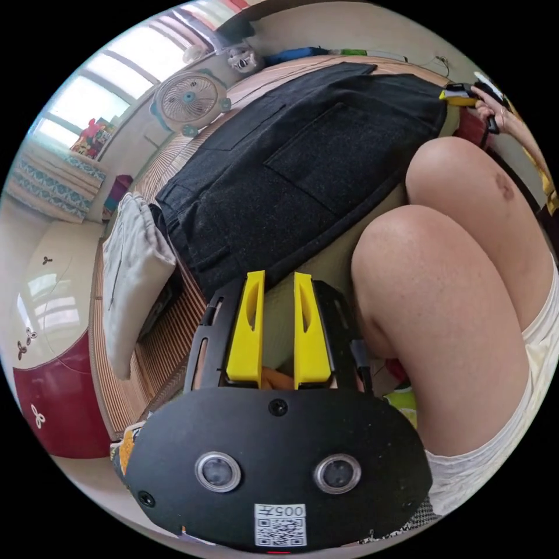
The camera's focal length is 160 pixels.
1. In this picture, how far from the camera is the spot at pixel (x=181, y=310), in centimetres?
28 cm.
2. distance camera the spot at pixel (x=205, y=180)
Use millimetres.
292 mm.
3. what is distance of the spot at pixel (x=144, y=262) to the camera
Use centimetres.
18 cm.
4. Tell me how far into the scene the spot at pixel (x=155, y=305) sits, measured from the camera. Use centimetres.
24 cm.
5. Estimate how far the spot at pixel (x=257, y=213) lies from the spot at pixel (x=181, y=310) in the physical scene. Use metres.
0.23 m.
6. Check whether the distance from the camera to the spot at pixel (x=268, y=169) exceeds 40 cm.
No.
